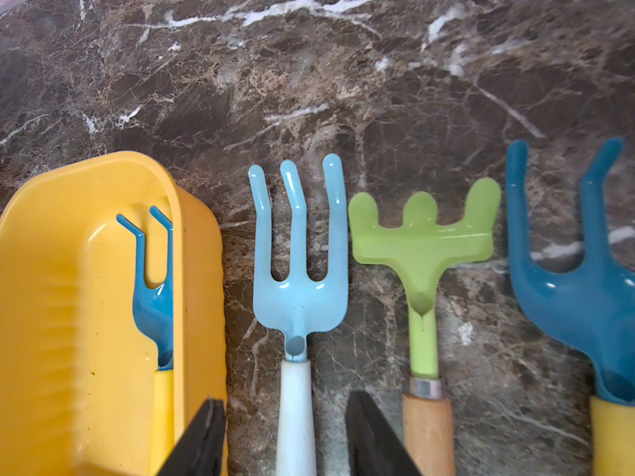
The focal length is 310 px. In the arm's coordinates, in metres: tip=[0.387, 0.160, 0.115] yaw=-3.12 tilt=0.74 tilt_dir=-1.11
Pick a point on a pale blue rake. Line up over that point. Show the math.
Pale blue rake: pixel (297, 277)
Where the gripper would land: (338, 363)
Error right in the picture: about -0.023 m
Error up in the picture: about 0.050 m
Picture right, in the arm's axes = (cos(yaw), sin(yaw)) = (cos(-3.12), sin(-3.12)) = (-1.000, -0.022)
Picture up, in the arm's axes = (-sin(yaw), cos(yaw)) = (0.022, -1.000)
Move = error right * picture right + error up * picture up = -0.023 * (-1.000, -0.022) + 0.050 * (0.022, -1.000) = (0.024, -0.049) m
New position = tip + move = (0.387, 0.160) + (0.024, -0.049) = (0.411, 0.111) m
Length of the move = sqrt(0.024^2 + (-0.049)^2) = 0.055 m
Lined up to begin with (within 0.02 m)? 0.055 >= 0.02, so no
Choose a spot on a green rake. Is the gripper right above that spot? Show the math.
Green rake: pixel (422, 243)
Where the gripper would land: (338, 363)
Error right in the picture: about 0.051 m
Error up in the picture: about 0.065 m
Picture right, in the arm's axes = (cos(yaw), sin(yaw)) = (cos(-3.12), sin(-3.12)) = (-1.000, -0.022)
Picture up, in the arm's axes = (-sin(yaw), cos(yaw)) = (0.022, -1.000)
Move = error right * picture right + error up * picture up = 0.051 * (-1.000, -0.022) + 0.065 * (0.022, -1.000) = (-0.050, -0.066) m
New position = tip + move = (0.387, 0.160) + (-0.050, -0.066) = (0.337, 0.094) m
Length of the move = sqrt((-0.050)^2 + (-0.066)^2) = 0.083 m
Lined up (within 0.02 m)? 0.083 >= 0.02, so no
